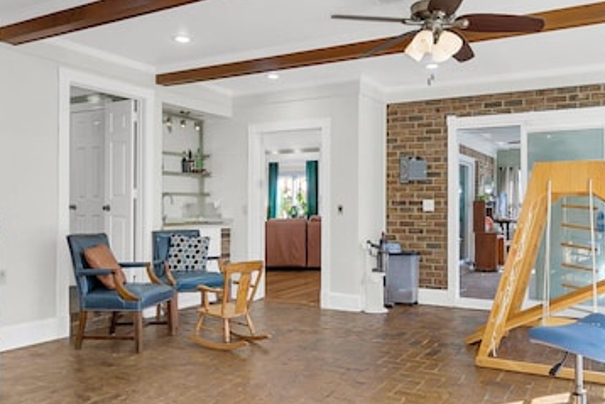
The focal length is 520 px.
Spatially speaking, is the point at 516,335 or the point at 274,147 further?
the point at 274,147

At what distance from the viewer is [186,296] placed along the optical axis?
584 cm

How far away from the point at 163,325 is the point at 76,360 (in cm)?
110

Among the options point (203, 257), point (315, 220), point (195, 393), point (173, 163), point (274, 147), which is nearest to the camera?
point (195, 393)

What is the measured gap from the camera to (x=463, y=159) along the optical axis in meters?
8.91

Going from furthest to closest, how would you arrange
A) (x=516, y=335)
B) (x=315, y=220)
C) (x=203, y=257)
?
(x=315, y=220) > (x=203, y=257) > (x=516, y=335)

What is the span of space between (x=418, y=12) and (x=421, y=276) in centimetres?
356

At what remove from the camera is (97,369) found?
3.74 m

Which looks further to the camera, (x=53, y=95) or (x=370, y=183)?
(x=370, y=183)

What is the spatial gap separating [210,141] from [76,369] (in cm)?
368

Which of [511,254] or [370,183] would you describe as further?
[370,183]

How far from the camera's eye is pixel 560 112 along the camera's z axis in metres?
5.11

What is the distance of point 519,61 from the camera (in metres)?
4.79

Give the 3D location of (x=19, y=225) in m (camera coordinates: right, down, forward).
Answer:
(-2.22, 0.18, 4.32)

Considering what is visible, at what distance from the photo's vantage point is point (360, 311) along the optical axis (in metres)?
5.49

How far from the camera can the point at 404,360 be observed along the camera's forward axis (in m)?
3.82

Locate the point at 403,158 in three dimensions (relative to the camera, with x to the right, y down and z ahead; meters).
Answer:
(1.21, -0.52, 6.06)

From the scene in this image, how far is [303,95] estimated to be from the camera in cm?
598

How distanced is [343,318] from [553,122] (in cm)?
295

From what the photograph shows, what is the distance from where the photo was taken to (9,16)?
396 cm

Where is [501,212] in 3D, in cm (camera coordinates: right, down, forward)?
(438, 22, 1108)

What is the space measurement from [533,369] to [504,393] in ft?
1.59

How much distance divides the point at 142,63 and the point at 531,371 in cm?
442
